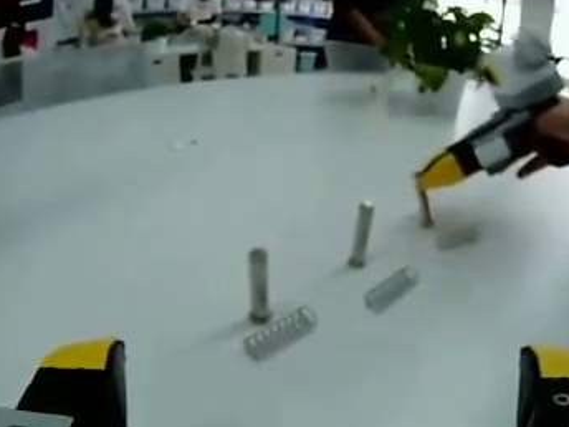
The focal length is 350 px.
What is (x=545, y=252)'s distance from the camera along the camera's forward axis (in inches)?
11.83

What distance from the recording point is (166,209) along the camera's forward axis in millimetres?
374

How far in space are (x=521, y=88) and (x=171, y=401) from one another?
36.4 cm

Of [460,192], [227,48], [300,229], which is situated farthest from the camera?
[227,48]

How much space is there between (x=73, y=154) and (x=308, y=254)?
46.0 cm

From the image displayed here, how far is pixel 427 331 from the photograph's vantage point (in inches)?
8.93

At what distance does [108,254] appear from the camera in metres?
0.30

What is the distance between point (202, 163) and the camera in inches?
19.35

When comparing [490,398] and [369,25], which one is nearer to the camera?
[490,398]

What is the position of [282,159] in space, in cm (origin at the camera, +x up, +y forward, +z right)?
(7.9, 51.2, -0.4)

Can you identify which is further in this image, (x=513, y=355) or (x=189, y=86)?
(x=189, y=86)

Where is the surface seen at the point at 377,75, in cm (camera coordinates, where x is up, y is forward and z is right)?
(58.6, 136.4, 38.8)

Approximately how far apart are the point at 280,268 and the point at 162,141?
391 mm

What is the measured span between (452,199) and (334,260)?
209 mm

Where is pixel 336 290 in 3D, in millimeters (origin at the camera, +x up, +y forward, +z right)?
(-61, 270, 40)

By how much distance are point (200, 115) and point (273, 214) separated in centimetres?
46.1

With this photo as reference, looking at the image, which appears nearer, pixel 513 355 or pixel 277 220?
pixel 513 355

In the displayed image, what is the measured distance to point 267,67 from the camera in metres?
3.05

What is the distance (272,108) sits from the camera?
80.8 cm

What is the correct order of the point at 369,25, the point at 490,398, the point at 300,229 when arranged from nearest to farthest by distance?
the point at 490,398
the point at 300,229
the point at 369,25

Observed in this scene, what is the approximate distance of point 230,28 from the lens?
2.70 meters

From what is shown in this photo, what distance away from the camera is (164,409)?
6.82 inches

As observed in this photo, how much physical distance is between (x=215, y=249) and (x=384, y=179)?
258 mm
